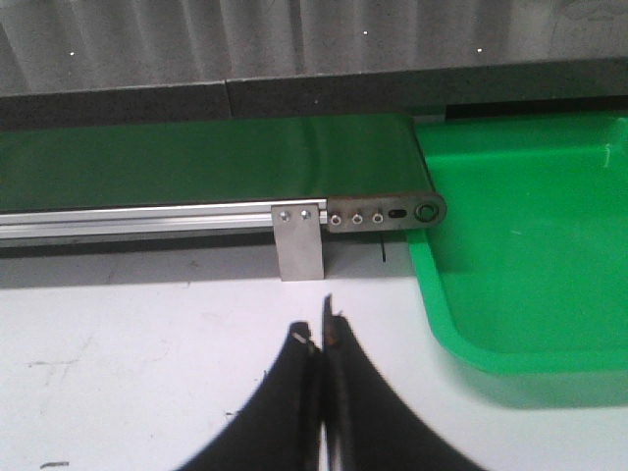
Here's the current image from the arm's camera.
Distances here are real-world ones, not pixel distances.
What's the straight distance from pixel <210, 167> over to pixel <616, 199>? 0.353m.
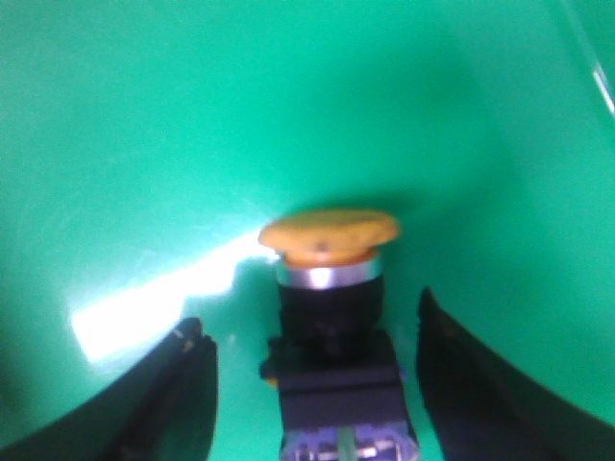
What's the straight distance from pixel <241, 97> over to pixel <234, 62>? 0.011m.
